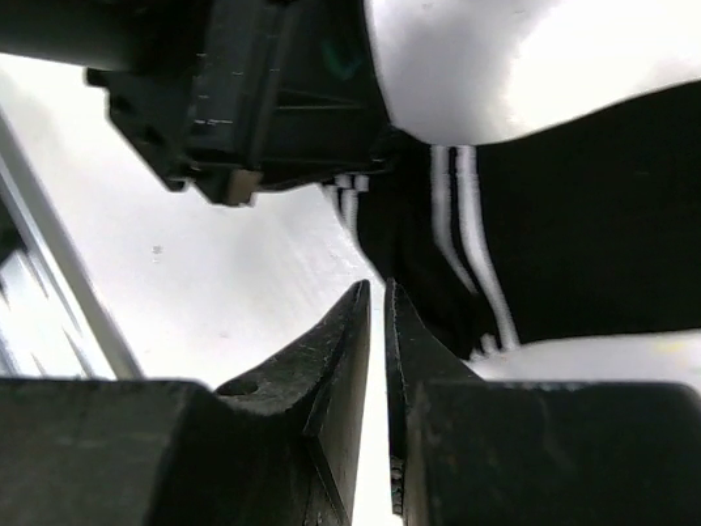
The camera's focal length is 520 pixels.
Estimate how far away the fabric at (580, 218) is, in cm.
18.4
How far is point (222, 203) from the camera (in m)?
0.113
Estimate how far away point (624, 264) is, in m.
0.177
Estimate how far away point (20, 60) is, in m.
0.282
